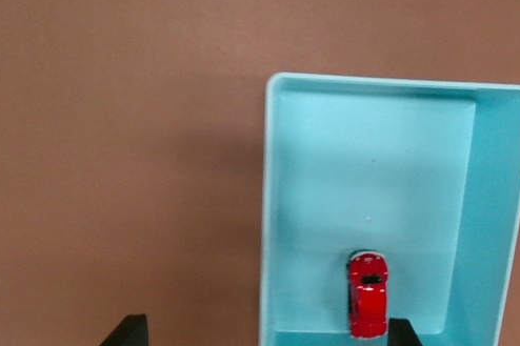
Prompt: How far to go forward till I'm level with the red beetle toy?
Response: About 28.9 centimeters.

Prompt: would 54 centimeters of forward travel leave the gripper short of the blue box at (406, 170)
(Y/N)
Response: N.

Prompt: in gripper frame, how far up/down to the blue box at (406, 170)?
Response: Up: 3.5 centimeters.

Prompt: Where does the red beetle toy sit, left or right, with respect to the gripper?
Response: Right.

